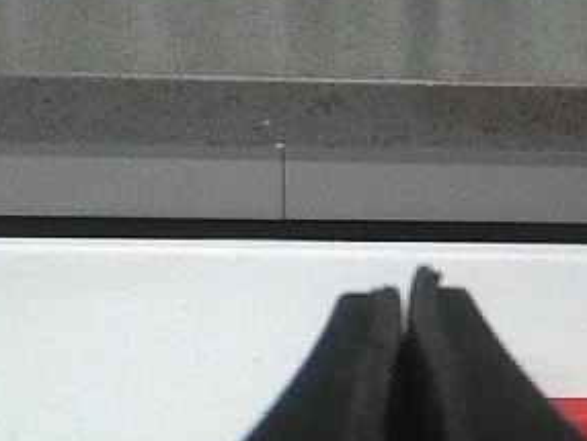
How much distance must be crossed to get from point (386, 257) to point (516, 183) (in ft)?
0.28

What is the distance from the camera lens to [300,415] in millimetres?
93

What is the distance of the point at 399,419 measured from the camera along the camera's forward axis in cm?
10.7

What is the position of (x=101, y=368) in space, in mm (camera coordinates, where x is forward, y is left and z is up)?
(472, 85, -65)

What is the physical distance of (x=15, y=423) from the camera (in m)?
0.44

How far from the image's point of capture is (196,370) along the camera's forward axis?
0.47m

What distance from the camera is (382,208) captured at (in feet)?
1.89

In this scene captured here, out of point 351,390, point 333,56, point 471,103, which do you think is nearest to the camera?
point 351,390

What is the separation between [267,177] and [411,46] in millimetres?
116

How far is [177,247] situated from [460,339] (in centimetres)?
47.2

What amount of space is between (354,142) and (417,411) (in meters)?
0.44

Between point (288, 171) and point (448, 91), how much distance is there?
10.2 centimetres

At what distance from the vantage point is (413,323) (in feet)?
0.38

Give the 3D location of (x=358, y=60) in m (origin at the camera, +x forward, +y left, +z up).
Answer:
(0.562, -0.036, 0.090)

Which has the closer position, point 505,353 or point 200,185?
point 505,353

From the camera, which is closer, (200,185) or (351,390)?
(351,390)

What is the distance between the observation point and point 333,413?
93 mm

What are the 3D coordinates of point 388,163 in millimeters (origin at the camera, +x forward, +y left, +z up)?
(557, -53, 32)

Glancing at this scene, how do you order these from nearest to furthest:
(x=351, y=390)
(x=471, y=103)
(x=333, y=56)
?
(x=351, y=390), (x=471, y=103), (x=333, y=56)

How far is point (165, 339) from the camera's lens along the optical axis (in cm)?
49.2

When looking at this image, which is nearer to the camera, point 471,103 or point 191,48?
point 471,103

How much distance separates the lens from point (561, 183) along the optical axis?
21.94 inches

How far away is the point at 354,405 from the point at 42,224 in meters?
0.52
